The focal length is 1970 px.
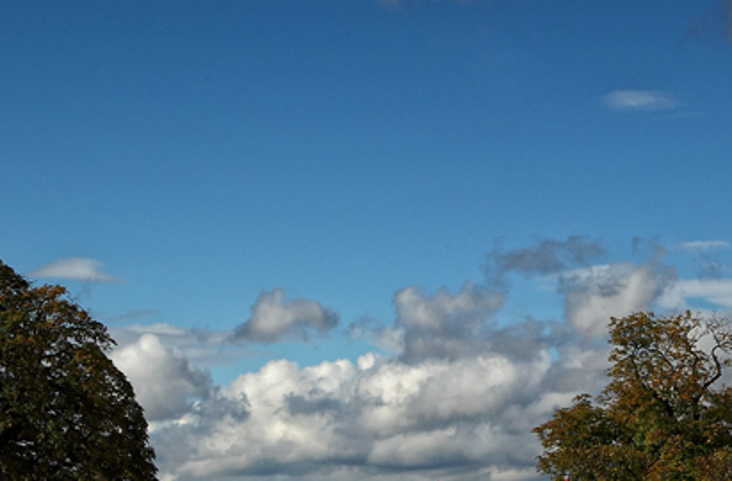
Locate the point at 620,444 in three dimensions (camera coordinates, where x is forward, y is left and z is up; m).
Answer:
(59.48, -7.71, -6.18)

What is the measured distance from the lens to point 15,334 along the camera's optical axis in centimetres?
4424

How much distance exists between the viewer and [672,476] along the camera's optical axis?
57.4 metres

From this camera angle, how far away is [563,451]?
5979cm

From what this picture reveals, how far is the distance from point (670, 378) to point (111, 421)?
2055 cm

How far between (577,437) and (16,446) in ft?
68.0

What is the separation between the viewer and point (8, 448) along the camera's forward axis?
44528mm

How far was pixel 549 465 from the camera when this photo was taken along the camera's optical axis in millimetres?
60498

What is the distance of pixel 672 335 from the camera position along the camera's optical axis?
5960 cm

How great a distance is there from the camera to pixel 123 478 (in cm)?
4595

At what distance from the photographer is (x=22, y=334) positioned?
44547 millimetres

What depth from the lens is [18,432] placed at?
4466 centimetres

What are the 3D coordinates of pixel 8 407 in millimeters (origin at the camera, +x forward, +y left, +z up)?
(43816, 7804, -3625)

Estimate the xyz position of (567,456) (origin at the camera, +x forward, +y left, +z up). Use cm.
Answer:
(5960, -610, -655)
